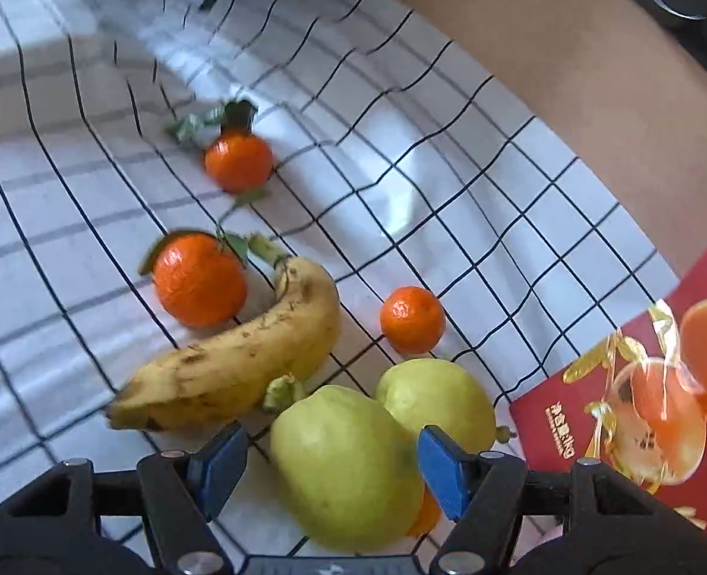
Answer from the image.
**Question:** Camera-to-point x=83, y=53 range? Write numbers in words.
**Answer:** twenty-four centimetres

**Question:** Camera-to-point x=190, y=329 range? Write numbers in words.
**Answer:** twenty centimetres

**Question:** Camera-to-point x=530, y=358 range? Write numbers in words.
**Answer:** thirty-one centimetres

